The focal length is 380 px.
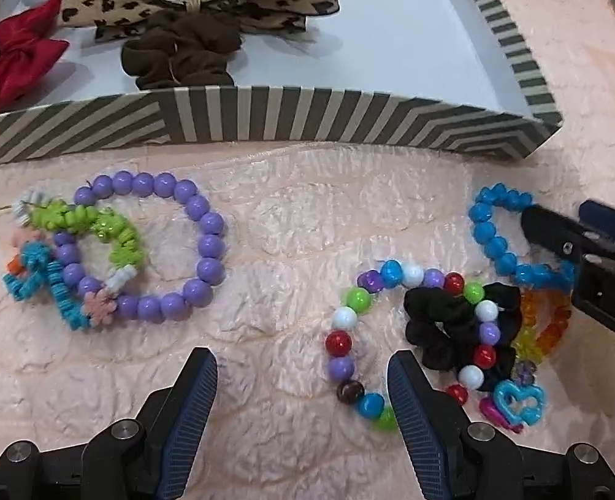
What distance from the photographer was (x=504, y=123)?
14.4 centimetres

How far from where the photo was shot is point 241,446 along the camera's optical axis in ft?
0.391

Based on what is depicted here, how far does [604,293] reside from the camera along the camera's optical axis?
9.6 cm

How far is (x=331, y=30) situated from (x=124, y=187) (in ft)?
0.455

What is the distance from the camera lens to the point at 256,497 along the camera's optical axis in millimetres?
114

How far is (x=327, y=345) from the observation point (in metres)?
0.132

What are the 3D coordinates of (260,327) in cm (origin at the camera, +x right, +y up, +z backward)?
(-1.7, -2.8, -13.4)

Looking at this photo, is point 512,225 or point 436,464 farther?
point 512,225

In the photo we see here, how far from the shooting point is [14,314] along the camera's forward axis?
0.390 feet

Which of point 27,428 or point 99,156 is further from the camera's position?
point 99,156

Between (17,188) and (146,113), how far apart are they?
0.075 m

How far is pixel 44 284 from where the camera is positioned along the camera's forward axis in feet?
0.397

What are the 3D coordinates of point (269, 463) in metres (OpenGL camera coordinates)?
(-0.013, -0.076, -0.119)

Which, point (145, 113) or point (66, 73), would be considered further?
point (66, 73)

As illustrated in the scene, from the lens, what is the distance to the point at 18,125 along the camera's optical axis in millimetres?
111

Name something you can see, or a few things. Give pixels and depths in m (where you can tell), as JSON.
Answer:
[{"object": "blue bead bracelet", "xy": [495, 243]}, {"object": "striped tray", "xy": [305, 125], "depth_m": 0.145}, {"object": "black scrunchie", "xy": [452, 326], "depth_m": 0.128}, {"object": "multicolour bead bracelet", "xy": [338, 343]}, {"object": "red bow", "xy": [11, 70], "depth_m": 0.127}, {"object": "purple bead bracelet", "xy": [202, 248]}]

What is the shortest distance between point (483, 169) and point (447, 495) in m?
0.157

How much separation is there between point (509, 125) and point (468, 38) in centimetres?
10.4
